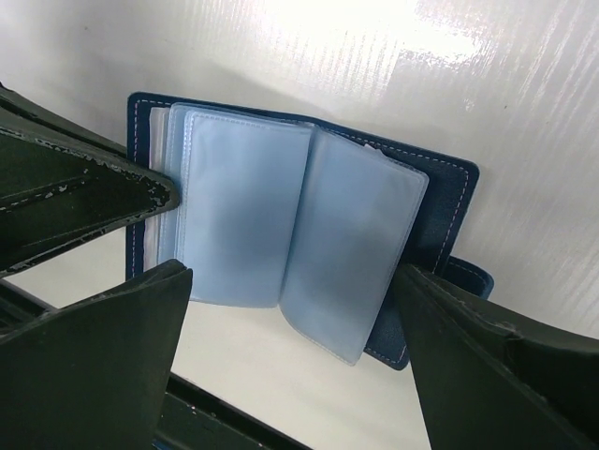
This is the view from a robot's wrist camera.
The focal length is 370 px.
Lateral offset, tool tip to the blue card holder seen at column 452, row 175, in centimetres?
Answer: I'd say 6.0cm right.
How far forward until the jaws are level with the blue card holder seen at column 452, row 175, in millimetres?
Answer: Looks like 21mm.
